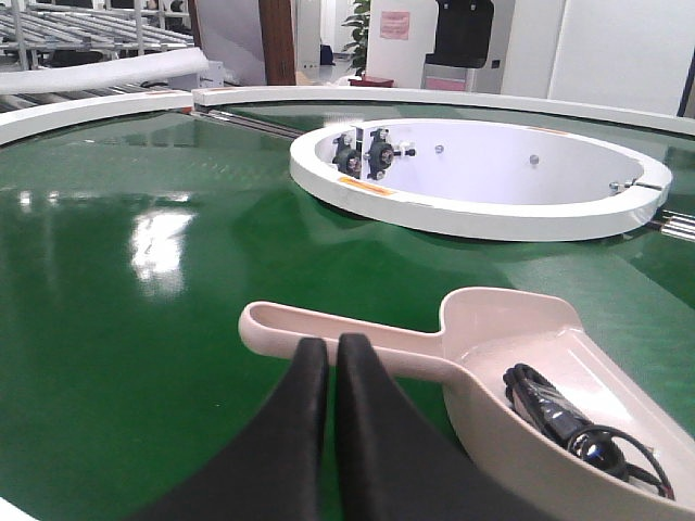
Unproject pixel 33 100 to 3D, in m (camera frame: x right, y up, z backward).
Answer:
(-0.739, 0.336, -1.337)

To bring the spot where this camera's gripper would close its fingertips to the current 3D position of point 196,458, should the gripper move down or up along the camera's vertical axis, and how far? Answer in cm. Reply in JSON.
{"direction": "down", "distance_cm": 9.8}

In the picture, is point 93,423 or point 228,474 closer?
point 228,474

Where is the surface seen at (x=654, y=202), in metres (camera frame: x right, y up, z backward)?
(0.422, 0.045, -0.709)

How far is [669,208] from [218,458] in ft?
2.927

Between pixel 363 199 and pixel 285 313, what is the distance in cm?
39.6

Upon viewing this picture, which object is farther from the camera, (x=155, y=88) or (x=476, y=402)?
(x=155, y=88)

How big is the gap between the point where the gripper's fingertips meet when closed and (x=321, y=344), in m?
0.011

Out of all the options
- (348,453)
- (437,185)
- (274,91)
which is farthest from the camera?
(274,91)

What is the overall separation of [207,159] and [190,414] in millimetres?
639

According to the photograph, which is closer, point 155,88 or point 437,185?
point 437,185

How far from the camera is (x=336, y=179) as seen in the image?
0.708 meters

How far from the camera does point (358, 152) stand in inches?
41.11

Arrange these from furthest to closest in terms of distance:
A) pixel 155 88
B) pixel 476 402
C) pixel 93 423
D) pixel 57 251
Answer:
pixel 155 88 → pixel 57 251 → pixel 93 423 → pixel 476 402

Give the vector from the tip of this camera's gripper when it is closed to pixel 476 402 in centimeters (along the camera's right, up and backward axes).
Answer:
(7.7, -5.9, -16.9)

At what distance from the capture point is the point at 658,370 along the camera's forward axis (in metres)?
0.417

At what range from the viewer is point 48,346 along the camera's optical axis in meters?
0.405

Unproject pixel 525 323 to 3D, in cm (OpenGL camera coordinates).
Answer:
(15.5, -7.1, -43.4)

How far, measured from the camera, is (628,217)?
0.667 m

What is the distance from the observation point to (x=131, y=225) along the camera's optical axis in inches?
24.76

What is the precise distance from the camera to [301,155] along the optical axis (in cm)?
81.6

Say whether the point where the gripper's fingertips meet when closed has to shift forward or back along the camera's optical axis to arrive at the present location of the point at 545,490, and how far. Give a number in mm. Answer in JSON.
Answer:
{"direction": "forward", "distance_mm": 141}

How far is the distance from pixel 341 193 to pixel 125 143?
1.665ft

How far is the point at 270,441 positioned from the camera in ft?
0.272

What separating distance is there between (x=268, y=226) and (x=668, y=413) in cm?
43.5

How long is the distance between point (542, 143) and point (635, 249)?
1.700 feet

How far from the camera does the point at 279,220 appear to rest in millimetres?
668
